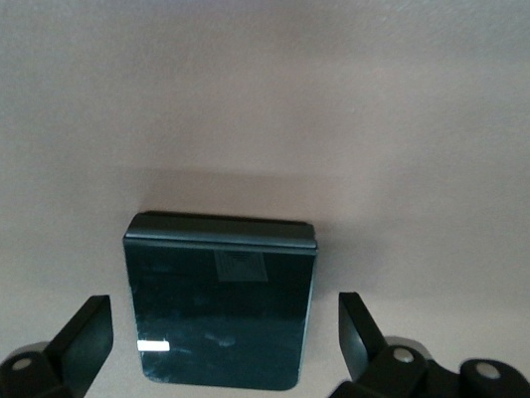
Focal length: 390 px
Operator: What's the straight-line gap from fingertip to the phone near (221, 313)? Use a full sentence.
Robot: The gap from the gripper tips to the phone near (221, 313) is around 1.3 centimetres.
